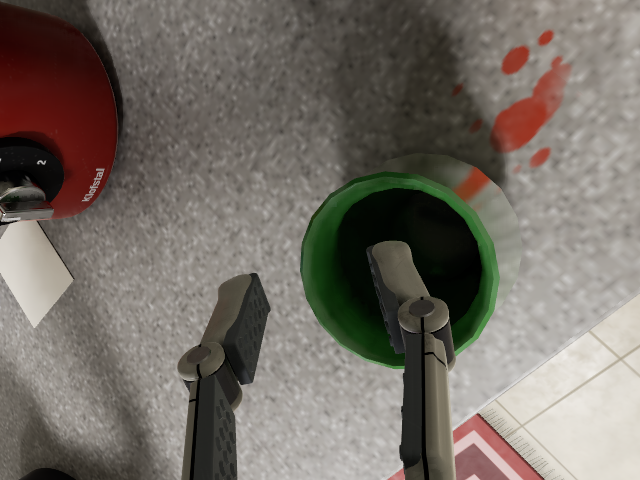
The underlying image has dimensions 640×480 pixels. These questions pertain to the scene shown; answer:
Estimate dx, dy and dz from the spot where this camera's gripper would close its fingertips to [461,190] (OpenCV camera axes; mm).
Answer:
(60, -40, 46)

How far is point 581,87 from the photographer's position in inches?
8.31

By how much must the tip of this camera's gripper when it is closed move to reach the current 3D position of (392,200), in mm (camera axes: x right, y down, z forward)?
(44, -43, 120)

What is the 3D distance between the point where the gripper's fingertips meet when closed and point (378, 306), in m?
0.117

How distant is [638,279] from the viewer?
0.214m

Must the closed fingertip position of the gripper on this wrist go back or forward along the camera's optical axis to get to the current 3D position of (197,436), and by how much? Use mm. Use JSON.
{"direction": "back", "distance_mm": 44}

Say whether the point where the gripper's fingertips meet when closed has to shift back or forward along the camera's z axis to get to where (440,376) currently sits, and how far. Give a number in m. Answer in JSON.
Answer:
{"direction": "back", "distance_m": 0.043}

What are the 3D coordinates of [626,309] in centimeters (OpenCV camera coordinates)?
(72.4, 16.4, 99.7)

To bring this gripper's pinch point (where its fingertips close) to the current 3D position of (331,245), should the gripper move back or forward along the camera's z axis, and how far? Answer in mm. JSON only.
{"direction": "forward", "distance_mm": 72}

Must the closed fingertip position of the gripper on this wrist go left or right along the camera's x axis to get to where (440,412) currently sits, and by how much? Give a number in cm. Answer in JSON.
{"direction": "right", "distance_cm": 2.3}

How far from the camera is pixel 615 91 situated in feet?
0.675

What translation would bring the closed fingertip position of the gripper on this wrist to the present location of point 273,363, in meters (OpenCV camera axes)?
(-0.034, 0.074, 0.193)

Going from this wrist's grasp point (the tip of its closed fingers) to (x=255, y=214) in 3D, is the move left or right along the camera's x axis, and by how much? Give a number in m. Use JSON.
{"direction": "left", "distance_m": 0.046}

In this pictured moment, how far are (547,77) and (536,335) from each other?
13.9 cm

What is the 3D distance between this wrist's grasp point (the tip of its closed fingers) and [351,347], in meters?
0.060

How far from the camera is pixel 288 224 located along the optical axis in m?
0.295

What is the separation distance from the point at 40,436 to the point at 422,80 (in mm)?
540

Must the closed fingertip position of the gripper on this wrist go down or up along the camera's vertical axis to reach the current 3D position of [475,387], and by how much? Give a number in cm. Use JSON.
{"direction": "down", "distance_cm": 7.1}

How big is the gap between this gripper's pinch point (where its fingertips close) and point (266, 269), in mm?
185

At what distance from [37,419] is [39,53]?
0.397m
